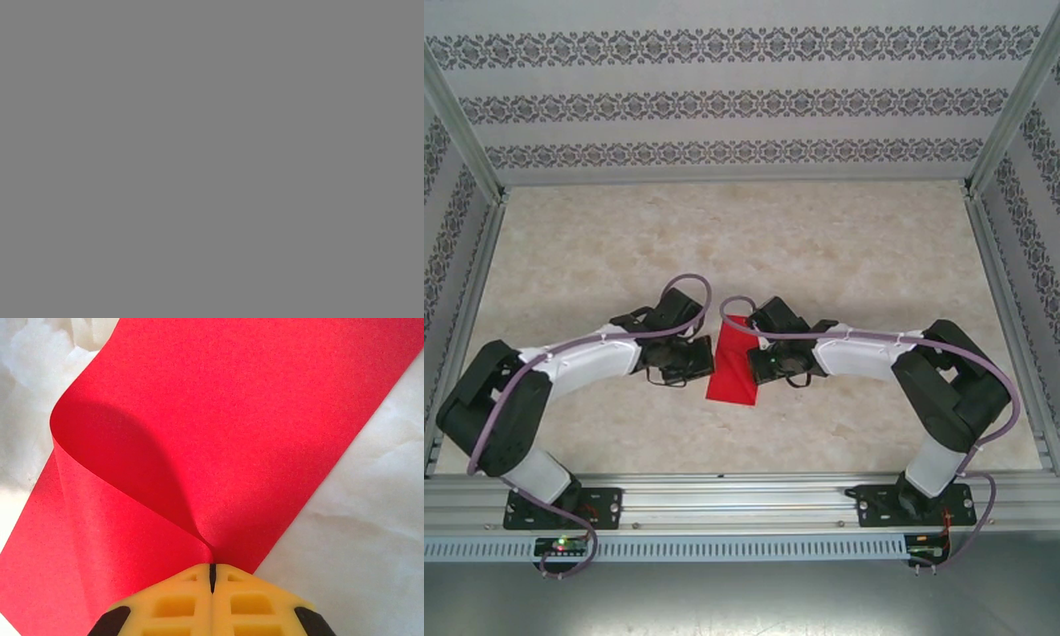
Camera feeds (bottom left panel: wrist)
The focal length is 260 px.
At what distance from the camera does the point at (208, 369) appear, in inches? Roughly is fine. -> approx. 4 in
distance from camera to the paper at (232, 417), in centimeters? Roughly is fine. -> approx. 9 cm
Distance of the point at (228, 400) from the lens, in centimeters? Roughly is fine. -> approx. 9 cm
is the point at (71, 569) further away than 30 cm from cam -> nope
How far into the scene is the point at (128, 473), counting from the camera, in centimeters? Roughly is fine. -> approx. 10 cm
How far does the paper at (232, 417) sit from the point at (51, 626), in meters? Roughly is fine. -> approx. 0.12 m
